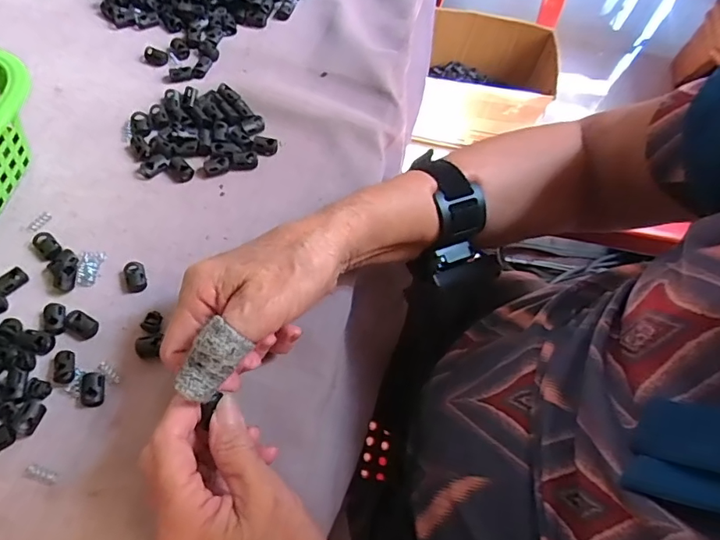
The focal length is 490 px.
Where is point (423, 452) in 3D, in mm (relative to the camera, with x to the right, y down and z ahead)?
(42, 126, 342)

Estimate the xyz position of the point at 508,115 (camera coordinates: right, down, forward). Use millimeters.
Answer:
(315, -338, 1113)

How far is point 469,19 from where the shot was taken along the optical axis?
3.930ft

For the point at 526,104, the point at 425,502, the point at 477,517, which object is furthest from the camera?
the point at 526,104

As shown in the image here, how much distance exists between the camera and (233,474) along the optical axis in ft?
0.732

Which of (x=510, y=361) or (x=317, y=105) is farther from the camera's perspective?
(x=317, y=105)

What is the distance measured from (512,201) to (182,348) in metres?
0.228

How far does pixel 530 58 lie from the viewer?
1.253m

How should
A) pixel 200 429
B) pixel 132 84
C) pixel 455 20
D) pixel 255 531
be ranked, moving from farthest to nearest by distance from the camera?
pixel 455 20 > pixel 132 84 > pixel 200 429 > pixel 255 531

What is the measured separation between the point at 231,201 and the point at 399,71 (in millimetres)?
215

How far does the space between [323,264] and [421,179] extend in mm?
100

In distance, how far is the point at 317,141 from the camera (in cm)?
40.3

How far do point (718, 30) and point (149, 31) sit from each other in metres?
1.470

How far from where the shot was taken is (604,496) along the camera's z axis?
0.233 meters

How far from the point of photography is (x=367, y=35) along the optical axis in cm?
47.4

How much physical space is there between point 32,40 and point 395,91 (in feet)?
1.151

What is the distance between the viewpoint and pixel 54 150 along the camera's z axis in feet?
1.220

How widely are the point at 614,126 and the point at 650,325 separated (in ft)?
0.488

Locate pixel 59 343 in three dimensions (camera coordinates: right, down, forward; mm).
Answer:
(-198, 48, 297)

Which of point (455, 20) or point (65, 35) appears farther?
point (455, 20)

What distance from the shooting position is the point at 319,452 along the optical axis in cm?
30.4

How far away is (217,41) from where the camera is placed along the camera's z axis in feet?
1.451

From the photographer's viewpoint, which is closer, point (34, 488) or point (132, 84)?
point (34, 488)
